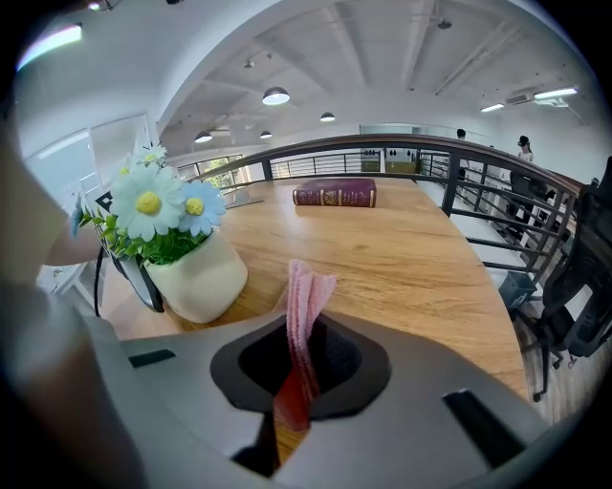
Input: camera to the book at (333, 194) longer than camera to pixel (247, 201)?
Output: No
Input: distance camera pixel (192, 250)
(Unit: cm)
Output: About 11.5 centimetres
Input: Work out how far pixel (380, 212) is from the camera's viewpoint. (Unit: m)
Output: About 0.305 metres
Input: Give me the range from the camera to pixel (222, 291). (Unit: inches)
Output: About 5.3 inches
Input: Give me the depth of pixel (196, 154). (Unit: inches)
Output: About 148.2 inches
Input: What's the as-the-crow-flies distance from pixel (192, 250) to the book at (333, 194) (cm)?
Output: About 31.9 centimetres
